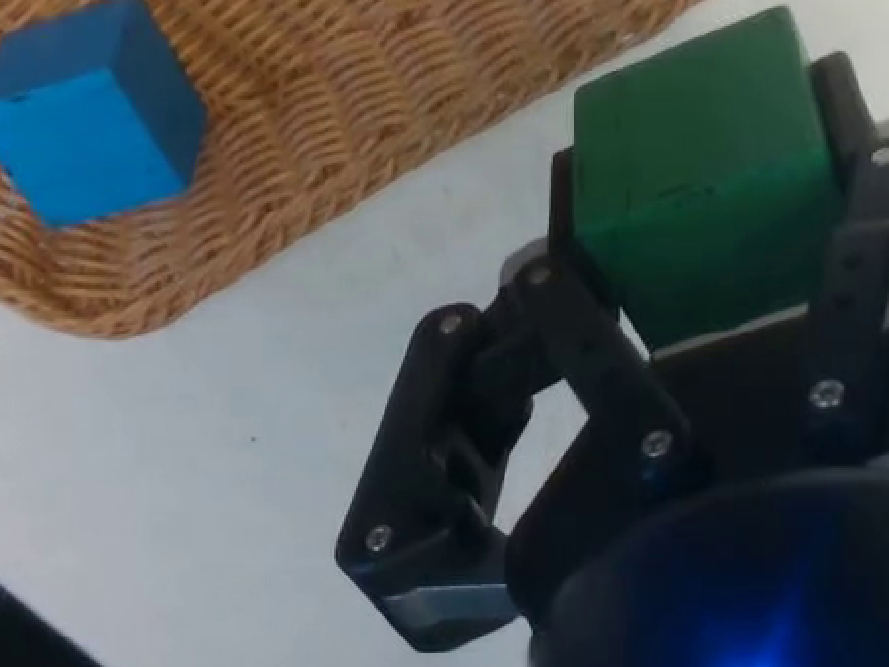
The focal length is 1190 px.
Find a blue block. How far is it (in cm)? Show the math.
Location: (83, 103)
Opposite edges: (34, 22), (137, 205)
Apparent size = √((137 − 34)² + (205 − 22)²) = 210 px
Physical size ≈ 6.9 cm
Distance from the camera = focal length × physical size / apparent size = 1190 × 6.9 / 210 = 39.1 cm
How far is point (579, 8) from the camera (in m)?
0.37
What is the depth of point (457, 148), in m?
0.46
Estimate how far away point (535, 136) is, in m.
0.46
